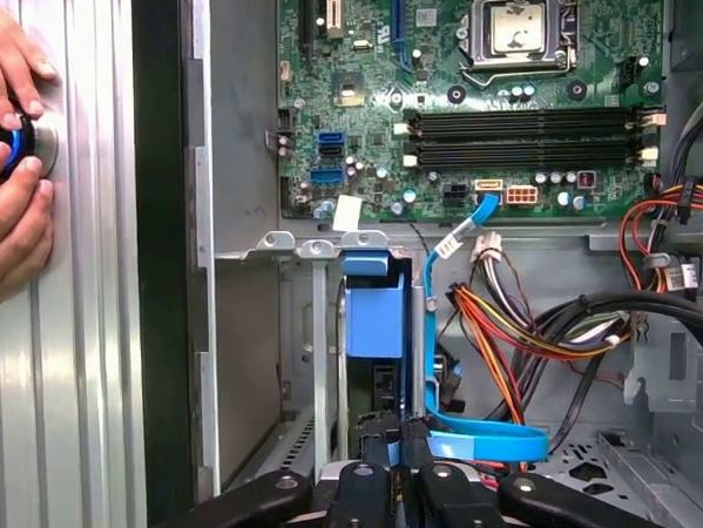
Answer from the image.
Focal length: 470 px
The distance from the camera to the surface at [397, 299] is 176 mm.
Taking depth into account, the surface at [343, 330] and the surface at [475, 357] are 171 mm apart.
The surface at [257, 193] appears at a camera distance of 297 mm.
In camera coordinates, the surface at [205, 303] has a depth of 180 mm.
Looking through the camera, the surface at [475, 357] is about 325 mm away.
The difference in camera distance, the surface at [600, 149] minus the surface at [343, 330], is 102 mm.
The surface at [374, 97] sits 313 mm from the camera.
